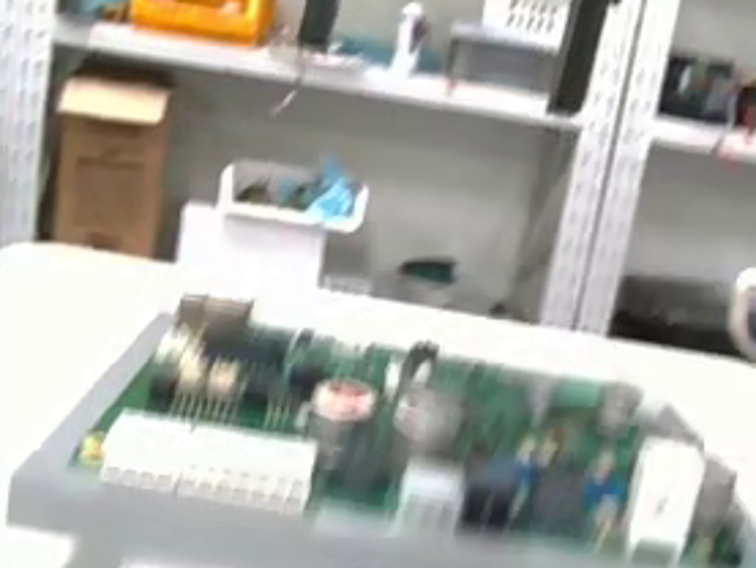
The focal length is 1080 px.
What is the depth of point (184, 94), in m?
2.794
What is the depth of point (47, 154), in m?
2.594
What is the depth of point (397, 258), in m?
2.934
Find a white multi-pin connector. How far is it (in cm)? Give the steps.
Pixel: (165, 454)
Edge pixels: (103, 445), (308, 478)
Size in the image = √((308 - 103)² + (478 - 445)²) = 208 px
True size ≈ 5.1 cm
Distance = focal length × true size / size in the image = 1080 × 5.1 / 208 = 26.5 cm
